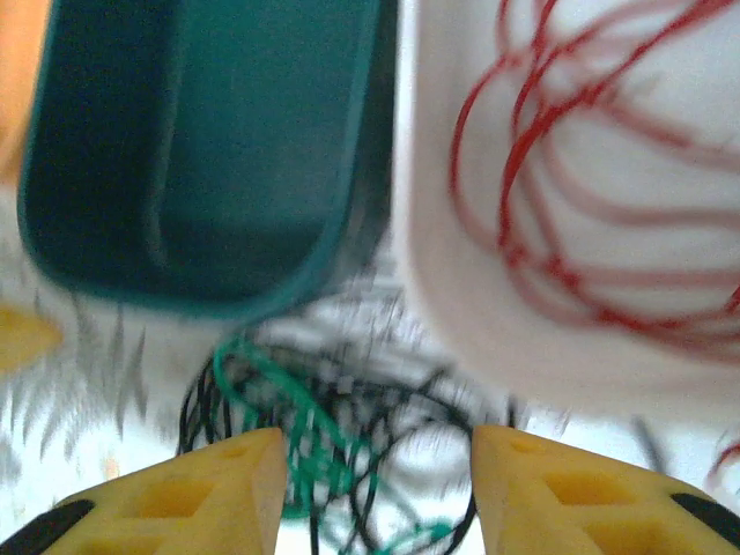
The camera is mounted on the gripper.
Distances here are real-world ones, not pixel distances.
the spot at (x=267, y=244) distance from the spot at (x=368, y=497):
0.13m
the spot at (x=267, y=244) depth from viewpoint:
0.23m
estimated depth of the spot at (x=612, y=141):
0.18m
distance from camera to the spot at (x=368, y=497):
0.20m
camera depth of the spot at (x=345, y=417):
0.21m
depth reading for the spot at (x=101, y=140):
0.22m
